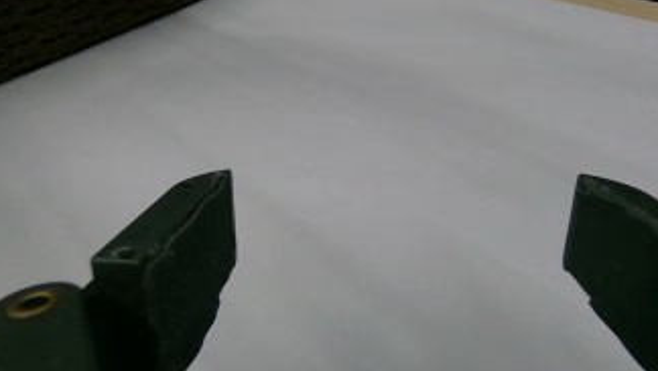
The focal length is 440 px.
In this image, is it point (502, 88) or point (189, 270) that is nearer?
point (189, 270)

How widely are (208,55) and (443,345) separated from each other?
30.0 cm

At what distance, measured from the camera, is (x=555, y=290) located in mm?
190

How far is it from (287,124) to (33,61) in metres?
0.236

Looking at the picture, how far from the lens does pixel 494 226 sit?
219mm

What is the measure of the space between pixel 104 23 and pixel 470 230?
362 mm

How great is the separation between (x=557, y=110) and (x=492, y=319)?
161 mm

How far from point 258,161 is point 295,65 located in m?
0.111

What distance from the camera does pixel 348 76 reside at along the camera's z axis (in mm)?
330

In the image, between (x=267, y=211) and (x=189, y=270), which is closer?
(x=189, y=270)

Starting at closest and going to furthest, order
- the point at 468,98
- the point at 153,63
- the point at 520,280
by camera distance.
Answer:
the point at 520,280 < the point at 468,98 < the point at 153,63

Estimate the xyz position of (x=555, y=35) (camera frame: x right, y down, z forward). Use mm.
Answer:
(185, -123, 342)

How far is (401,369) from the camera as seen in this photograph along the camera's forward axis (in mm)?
176

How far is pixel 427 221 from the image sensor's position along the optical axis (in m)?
0.226

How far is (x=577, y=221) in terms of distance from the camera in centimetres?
9.0

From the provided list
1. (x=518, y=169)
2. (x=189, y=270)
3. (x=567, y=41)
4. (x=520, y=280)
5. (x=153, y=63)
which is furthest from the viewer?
(x=153, y=63)

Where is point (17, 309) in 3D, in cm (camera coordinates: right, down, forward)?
(-4.3, 1.7, 6.4)

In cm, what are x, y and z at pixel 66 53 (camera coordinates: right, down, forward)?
(-22.5, -11.4, 38.7)

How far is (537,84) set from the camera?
0.981ft

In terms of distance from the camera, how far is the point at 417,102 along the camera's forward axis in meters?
0.298

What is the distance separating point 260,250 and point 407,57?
0.658ft

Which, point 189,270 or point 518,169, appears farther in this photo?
point 518,169

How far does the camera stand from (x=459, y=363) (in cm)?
17.5
